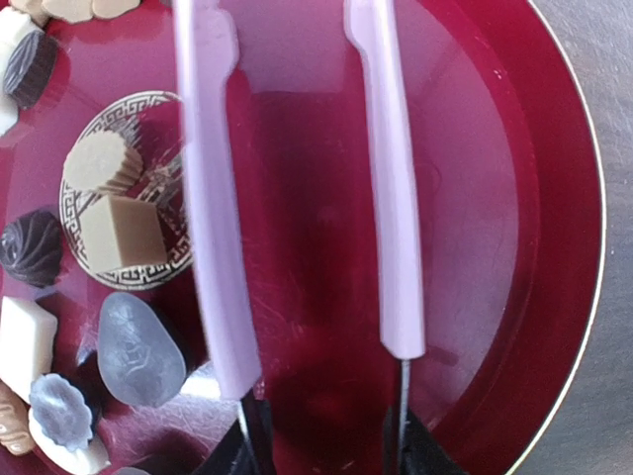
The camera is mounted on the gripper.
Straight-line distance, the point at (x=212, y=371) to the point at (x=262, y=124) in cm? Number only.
8.1

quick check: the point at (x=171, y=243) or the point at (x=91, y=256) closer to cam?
point at (x=91, y=256)

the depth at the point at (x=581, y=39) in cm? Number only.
10.8

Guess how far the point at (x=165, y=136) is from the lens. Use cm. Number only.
10.2

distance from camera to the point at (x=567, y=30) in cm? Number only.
10.8

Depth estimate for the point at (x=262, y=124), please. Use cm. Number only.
10.3

